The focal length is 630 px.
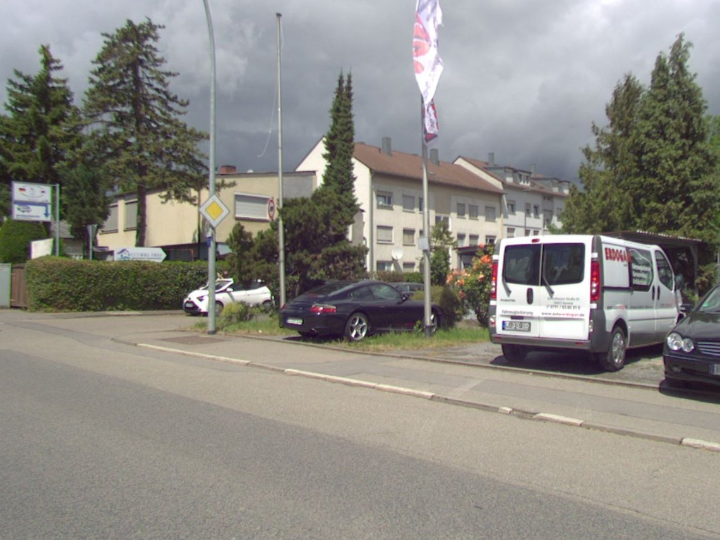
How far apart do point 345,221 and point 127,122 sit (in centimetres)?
1440

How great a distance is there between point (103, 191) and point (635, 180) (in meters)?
22.5

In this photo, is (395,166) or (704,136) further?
(395,166)

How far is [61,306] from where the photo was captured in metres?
23.8

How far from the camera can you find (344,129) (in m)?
33.0

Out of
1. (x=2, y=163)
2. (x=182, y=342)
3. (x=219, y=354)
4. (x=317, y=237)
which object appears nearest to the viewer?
(x=219, y=354)

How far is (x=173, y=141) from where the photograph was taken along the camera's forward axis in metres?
30.3

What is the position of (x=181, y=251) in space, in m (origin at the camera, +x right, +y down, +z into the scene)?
(-10.03, -1.07, 36.69)

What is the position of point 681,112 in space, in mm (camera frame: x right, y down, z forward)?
(14389, -6848, 26954)

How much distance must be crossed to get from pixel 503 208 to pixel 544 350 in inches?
2040

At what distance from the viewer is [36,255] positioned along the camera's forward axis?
2616 cm

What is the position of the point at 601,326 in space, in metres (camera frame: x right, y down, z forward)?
(3.36, 0.76, 8.54)

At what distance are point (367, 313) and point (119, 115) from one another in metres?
19.6

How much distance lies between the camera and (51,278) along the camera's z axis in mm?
23510

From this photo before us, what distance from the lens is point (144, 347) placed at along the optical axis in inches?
527

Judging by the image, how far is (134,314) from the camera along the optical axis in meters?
24.8

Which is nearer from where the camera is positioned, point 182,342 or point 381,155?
point 182,342

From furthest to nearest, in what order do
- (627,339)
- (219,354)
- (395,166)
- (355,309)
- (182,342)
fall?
(395,166)
(182,342)
(355,309)
(219,354)
(627,339)

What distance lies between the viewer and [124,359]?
11527mm

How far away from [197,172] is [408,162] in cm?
2894

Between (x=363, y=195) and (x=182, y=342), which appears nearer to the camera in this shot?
(x=182, y=342)

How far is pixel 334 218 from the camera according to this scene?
17425mm

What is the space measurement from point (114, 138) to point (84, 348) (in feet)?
53.1
